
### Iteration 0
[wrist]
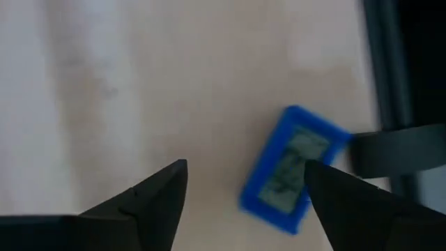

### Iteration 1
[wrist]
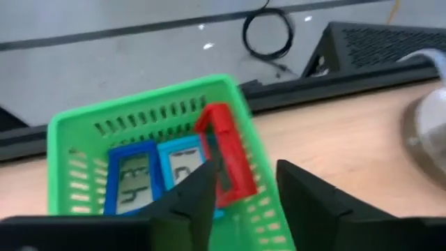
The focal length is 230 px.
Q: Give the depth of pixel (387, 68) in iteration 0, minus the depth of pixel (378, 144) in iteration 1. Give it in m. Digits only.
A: -0.063
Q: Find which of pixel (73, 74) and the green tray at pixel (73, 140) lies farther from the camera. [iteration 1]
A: pixel (73, 74)
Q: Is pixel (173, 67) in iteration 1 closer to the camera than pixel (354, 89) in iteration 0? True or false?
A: False.
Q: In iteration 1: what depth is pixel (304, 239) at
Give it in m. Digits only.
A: 0.078
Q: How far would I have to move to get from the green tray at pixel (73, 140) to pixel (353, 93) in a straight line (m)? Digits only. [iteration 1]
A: 0.229
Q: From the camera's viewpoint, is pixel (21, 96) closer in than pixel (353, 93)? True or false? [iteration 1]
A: False.
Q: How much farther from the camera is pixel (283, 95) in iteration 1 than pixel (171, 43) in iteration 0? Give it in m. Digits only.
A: 0.061
